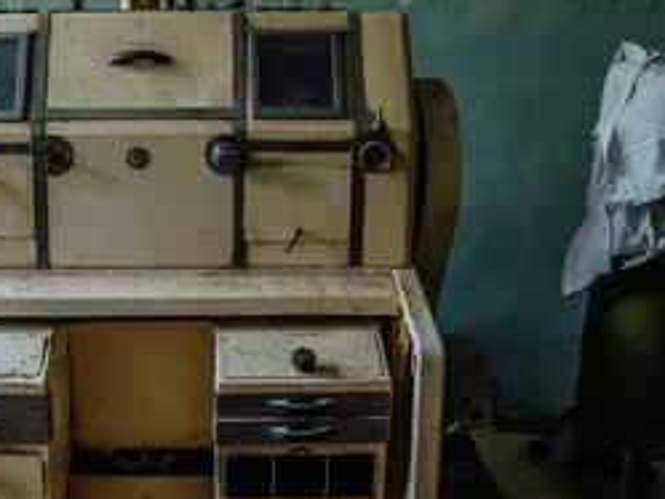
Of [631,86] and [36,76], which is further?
[631,86]

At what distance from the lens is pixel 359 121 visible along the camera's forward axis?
216 cm

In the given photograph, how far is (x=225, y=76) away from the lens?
2143mm

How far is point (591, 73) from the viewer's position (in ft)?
11.3

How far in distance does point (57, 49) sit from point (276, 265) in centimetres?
71

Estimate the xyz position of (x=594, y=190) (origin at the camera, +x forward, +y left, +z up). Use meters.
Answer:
(2.70, -0.68, 0.16)

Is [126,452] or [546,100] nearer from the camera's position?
[126,452]

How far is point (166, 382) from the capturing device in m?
2.27

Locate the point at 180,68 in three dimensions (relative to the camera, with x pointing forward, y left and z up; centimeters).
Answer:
(213, 34, 41)

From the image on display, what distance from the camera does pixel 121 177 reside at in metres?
2.07

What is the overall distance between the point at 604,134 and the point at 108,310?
143cm

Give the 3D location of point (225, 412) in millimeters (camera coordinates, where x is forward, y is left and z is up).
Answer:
(1952, 220, -330)

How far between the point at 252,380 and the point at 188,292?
24 centimetres

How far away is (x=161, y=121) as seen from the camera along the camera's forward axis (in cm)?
207

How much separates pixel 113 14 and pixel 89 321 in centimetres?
72

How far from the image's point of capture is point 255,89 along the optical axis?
2.14 m

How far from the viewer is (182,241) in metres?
2.13

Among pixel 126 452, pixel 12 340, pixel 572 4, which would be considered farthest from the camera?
pixel 572 4

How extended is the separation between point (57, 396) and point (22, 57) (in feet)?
2.52

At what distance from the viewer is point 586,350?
2772mm

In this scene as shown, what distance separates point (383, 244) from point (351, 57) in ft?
1.42

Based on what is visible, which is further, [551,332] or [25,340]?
[551,332]

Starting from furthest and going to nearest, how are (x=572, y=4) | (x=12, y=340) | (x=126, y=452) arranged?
(x=572, y=4)
(x=126, y=452)
(x=12, y=340)
